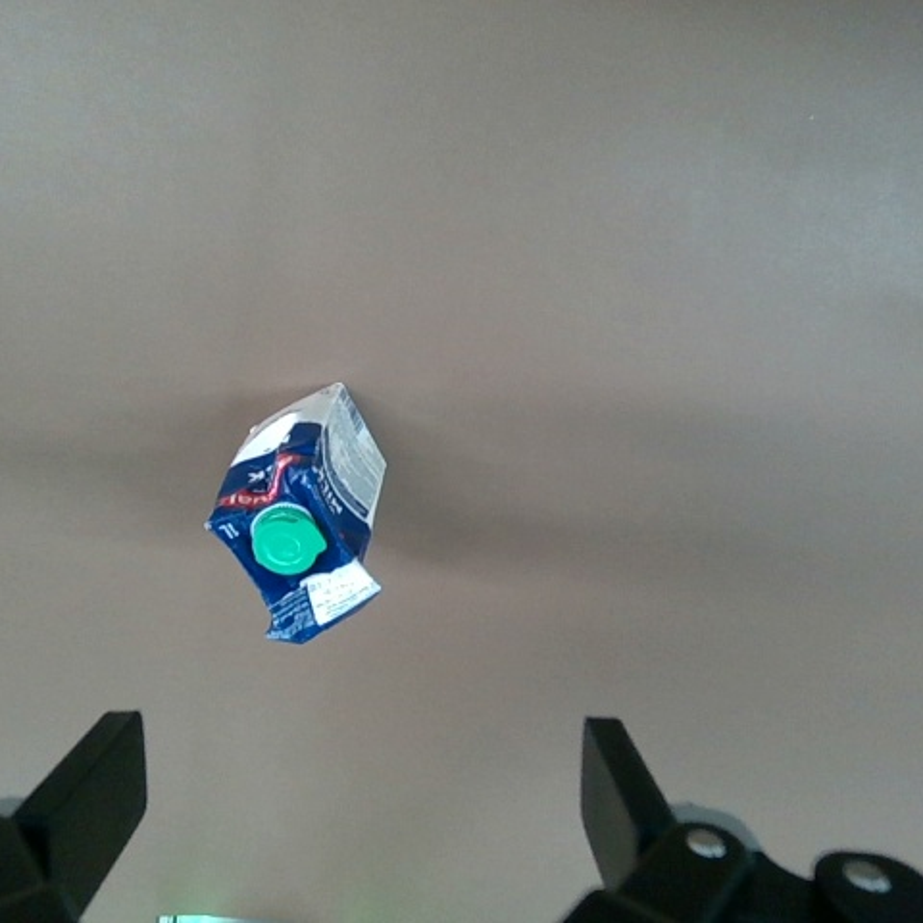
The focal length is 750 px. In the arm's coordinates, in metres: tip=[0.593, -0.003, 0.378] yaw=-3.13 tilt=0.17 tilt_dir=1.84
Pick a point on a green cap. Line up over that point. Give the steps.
Green cap: pixel (289, 539)
Where the gripper would land: (375, 402)
Gap right in the picture ≈ -0.041 m
Gap up in the picture ≈ -0.031 m
Picture right, in the arm's axes = (cos(yaw), sin(yaw)) = (cos(-3.13), sin(-3.13)) = (-1.000, -0.012)
Picture up, in the arm's axes = (-sin(yaw), cos(yaw)) = (0.012, -1.000)
Move = gap right · picture right + gap up · picture up = -0.041 · (-1.000, -0.012) + (-0.031) · (0.012, -1.000) = (0.041, 0.031) m
New position = tip + move = (0.593, -0.003) + (0.041, 0.031) = (0.634, 0.028) m
Length of the move = √(0.041² + 0.031²) = 0.051 m
Lined up already (within 0.02 m)? 0.051 ≥ 0.02, so no
